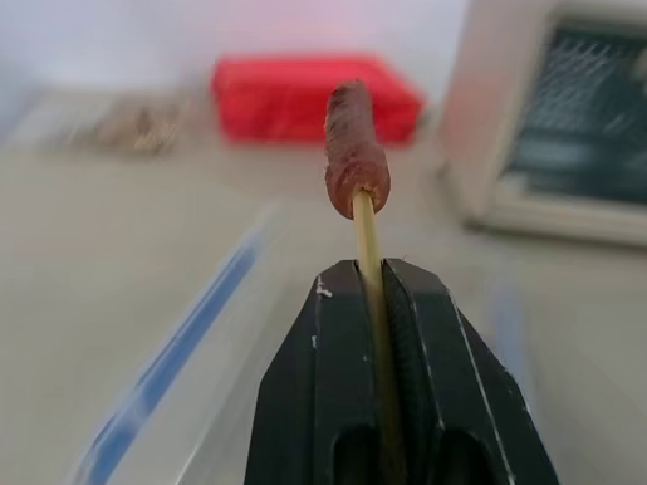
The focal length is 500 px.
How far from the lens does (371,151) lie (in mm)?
123

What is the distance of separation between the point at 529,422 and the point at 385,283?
36 mm

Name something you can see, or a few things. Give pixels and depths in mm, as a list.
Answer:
- wooden skewer (369, 274): 90 mm

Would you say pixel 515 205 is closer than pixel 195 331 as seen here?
No

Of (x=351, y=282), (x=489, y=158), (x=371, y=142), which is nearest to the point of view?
(x=351, y=282)

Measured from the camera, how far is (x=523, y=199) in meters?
0.385

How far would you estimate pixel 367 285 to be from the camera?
0.089 m

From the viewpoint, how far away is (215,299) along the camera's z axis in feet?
0.747

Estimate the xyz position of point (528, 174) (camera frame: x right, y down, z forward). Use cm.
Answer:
(15.7, -5.3, 37.7)

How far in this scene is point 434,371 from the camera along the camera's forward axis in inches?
2.47

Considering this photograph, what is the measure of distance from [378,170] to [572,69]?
291mm

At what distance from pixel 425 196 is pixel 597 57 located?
180 mm

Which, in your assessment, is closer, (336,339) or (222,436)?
(336,339)

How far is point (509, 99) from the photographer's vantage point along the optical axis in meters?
0.362

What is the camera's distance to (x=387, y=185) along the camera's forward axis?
12.0 cm

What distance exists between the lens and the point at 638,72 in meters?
0.330

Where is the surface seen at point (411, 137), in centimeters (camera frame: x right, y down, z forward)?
(10.2, -12.4, 58.0)

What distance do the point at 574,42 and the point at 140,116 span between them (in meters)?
0.398
